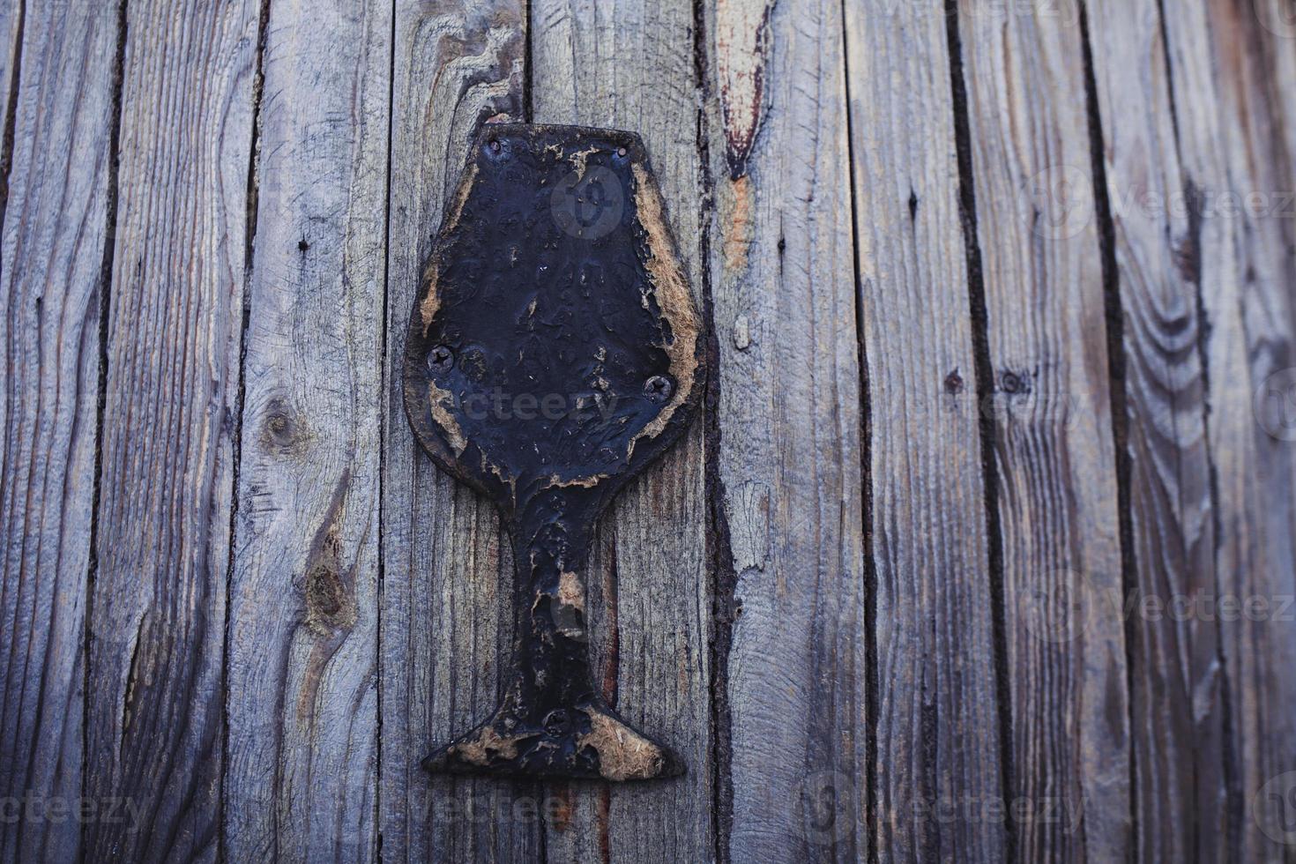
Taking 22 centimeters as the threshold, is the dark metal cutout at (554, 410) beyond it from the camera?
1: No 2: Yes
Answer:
2: Yes
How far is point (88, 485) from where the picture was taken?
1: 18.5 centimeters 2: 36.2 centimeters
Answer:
2: 36.2 centimeters
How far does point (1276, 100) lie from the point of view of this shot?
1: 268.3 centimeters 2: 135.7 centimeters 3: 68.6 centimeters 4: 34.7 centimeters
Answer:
4: 34.7 centimeters
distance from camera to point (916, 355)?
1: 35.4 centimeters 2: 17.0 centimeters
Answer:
1: 35.4 centimeters
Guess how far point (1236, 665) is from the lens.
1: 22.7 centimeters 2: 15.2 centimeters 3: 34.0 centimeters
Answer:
3: 34.0 centimeters
